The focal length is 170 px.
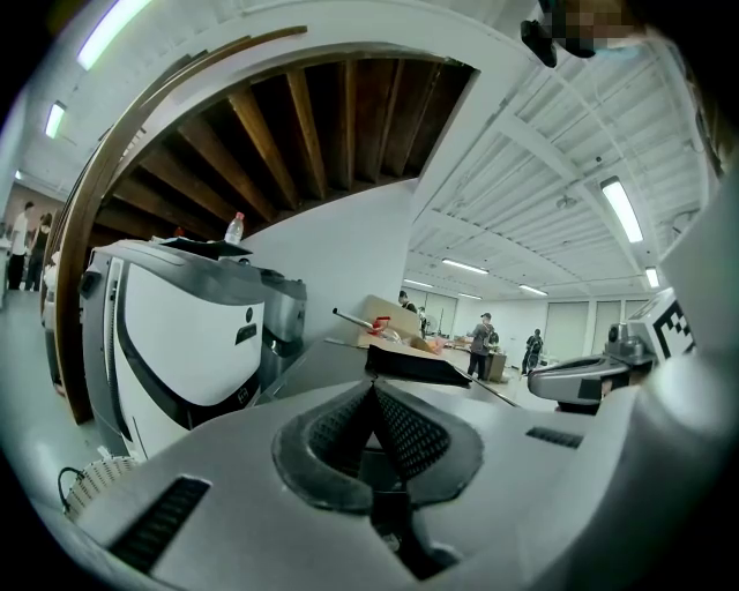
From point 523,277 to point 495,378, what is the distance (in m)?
2.616

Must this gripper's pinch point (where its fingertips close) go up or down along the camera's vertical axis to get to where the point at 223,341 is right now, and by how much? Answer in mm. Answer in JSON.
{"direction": "down", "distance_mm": 74}

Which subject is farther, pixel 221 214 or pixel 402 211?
pixel 402 211

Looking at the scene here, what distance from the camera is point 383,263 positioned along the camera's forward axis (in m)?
1.709

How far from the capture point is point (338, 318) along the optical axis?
5.343 feet

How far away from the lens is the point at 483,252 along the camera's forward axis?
3.125m

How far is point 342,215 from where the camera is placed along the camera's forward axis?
1.601m

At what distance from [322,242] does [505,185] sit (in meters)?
2.082

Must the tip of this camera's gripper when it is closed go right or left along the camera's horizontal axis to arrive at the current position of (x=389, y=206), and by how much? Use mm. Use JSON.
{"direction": "right", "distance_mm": 187}

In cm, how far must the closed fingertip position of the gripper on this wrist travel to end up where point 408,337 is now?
145.8

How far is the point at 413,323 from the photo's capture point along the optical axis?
1.597 metres

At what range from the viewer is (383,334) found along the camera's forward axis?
103.9cm

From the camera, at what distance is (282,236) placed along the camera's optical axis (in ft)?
4.978

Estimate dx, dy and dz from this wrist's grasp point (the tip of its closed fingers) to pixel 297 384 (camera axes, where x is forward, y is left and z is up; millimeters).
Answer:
(203, 156, -126)

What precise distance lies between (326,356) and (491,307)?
5.829m

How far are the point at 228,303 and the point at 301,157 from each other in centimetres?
113.8

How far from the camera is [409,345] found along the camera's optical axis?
1446 mm

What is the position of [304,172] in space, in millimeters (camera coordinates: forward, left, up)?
(1141, 518, 960)

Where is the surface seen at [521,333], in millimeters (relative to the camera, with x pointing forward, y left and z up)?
(4317, -4609, -1143)

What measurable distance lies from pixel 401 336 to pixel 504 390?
3465mm

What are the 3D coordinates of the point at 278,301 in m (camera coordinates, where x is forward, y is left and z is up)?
(1.015, 0.576, -0.038)

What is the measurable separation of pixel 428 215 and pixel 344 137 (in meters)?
1.854

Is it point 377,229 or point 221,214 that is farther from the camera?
point 377,229

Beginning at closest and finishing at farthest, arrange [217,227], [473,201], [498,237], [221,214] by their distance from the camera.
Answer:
[221,214], [217,227], [473,201], [498,237]

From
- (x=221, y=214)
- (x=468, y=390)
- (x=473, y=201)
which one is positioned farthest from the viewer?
(x=473, y=201)

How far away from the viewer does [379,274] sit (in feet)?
5.585

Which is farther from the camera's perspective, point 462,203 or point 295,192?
point 462,203
